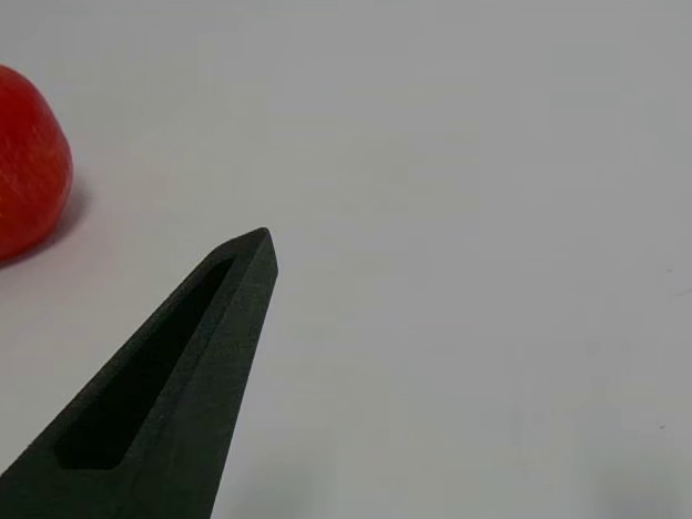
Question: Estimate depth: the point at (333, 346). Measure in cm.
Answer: Approx. 24.5 cm

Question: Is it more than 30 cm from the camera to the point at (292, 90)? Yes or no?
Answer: Yes

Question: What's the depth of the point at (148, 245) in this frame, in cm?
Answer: Approx. 30.9 cm

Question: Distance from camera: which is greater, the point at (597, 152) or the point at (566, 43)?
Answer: The point at (566, 43)

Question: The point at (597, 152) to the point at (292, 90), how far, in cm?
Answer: Approx. 17.5 cm

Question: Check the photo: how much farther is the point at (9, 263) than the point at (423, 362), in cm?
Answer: Approx. 8.2 cm

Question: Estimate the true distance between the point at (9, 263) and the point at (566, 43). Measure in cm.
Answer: Approx. 31.3 cm

